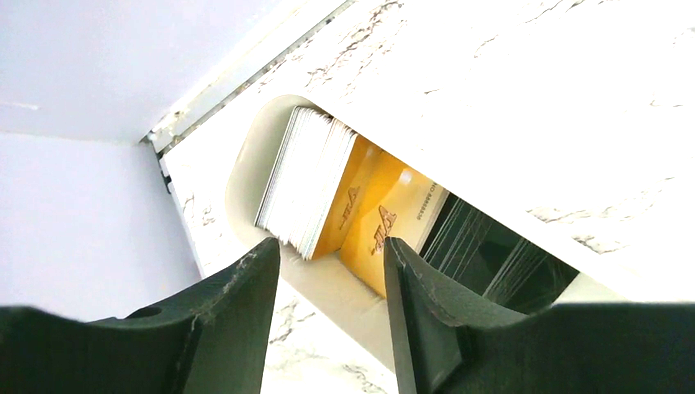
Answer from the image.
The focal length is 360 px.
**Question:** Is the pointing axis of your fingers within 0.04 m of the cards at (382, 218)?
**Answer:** no

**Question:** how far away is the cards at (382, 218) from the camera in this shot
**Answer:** 0.235 m

